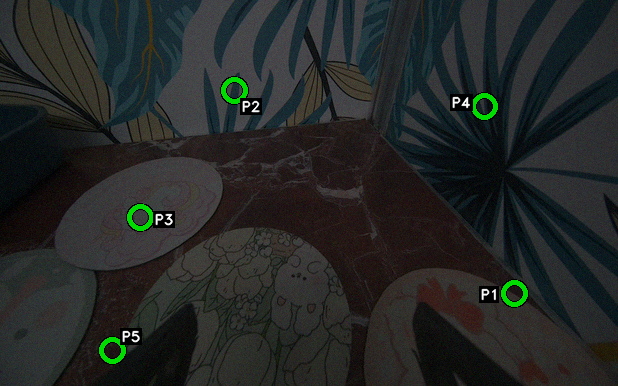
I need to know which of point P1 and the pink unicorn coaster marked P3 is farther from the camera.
the pink unicorn coaster marked P3
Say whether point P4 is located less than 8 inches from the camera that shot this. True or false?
false
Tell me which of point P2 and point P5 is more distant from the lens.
point P2
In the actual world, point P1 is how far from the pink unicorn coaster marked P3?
16.0 inches
